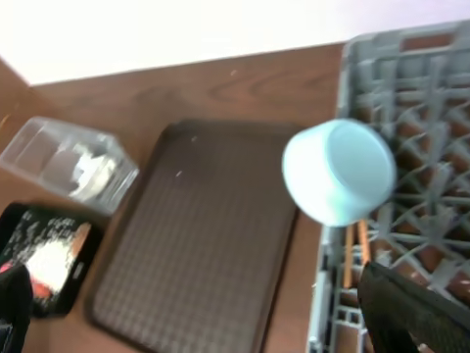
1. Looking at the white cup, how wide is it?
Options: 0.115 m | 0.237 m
0.115 m
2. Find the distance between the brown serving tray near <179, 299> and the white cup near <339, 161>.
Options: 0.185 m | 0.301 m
0.301 m
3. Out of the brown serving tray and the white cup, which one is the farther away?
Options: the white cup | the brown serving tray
the brown serving tray
